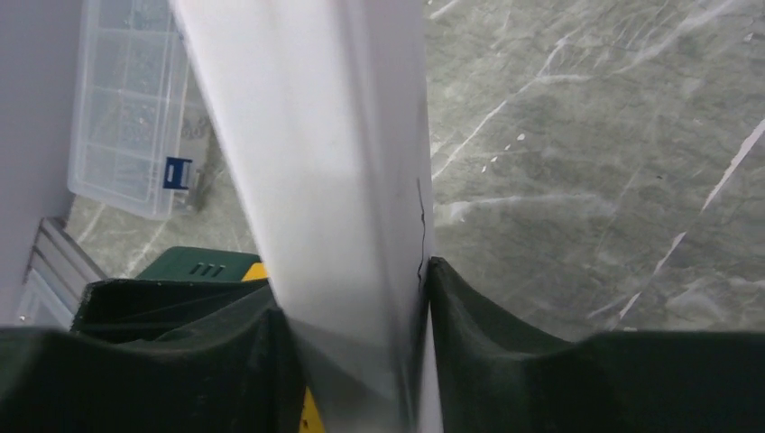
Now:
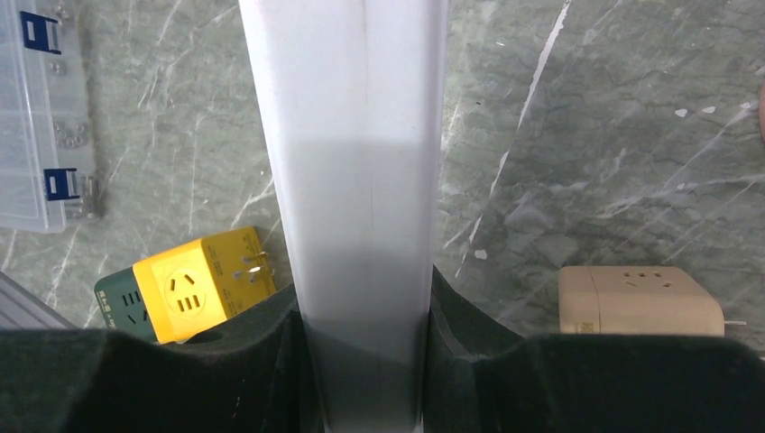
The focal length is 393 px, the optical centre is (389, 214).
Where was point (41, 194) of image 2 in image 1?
[157, 180]
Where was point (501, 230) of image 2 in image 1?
[660, 312]
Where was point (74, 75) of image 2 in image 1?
hidden
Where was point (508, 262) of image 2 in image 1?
hidden
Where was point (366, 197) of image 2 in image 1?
moved
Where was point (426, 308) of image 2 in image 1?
on the gripper
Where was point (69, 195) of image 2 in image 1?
[181, 185]
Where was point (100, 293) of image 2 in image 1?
hidden
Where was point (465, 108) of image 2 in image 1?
[643, 180]
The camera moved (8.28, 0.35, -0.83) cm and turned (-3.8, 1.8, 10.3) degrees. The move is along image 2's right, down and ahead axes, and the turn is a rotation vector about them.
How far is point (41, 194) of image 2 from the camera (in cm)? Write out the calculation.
Match in image 1: (157, 180)
Lens distortion: small
Corrected for the turn = (157, 180) rotated by (3.8, -1.8, -10.3) degrees = (134, 197)
Parallax in x = 134 − 41 = 93 px
Pixels from centre = 134 − 389 = -255 px
Depth = (focal length × move right − pixels from centre × move ahead) / parallax = (393 × 8.28 − (-255) × (-0.83)) / 93 = (3254.04 − 211.65) / 93 = 3042.39 / 93 = 32.7 cm
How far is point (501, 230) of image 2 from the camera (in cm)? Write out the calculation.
Match in image 1: (660, 312)
Lens distortion: small
Corrected for the turn = (660, 312) rotated by (3.8, -1.8, -10.3) degrees = (650, 236)
Parallax in x = 650 − 501 = 149 px
Pixels from centre = 650 − 389 = 261 px
Depth = (focal length × move right − pixels from centre × move ahead) / parallax = (393 × 8.28 − 261 × (-0.83)) / 149 = (3254.04 − (-216.63)) / 149 = 3470.67 / 149 = 23.3 cm
